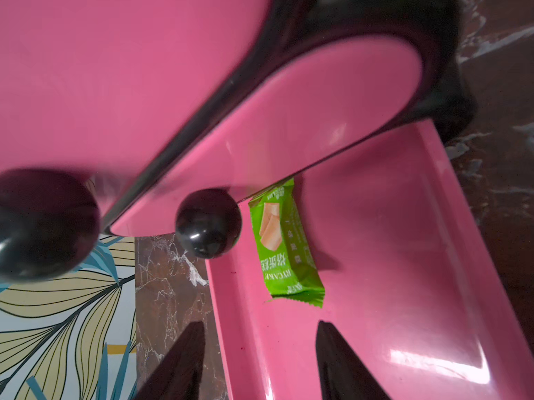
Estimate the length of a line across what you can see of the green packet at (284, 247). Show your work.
Real size ≈ 3.7 cm
Opposite edges: (258, 255), (307, 241)
Apparent size = sqrt((307 - 258)^2 + (255 - 241)^2) = 51 px
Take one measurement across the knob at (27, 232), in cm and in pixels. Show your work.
Real size ≈ 2.9 cm
Opposite edges: (25, 168), (29, 282)
Apparent size = sqrt((29 - 25)^2 + (282 - 168)^2) = 114 px
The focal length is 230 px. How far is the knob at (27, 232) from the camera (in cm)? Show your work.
Distance = focal length * real size / apparent size = 230 * 2.9 / 114 = 5.9 cm
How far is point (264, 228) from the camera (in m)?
0.17
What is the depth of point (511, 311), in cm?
7.6
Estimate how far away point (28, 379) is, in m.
0.38
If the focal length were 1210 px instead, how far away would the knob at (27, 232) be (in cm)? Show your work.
Distance = focal length * real size / apparent size = 1210 * 2.9 / 114 = 30.8 cm
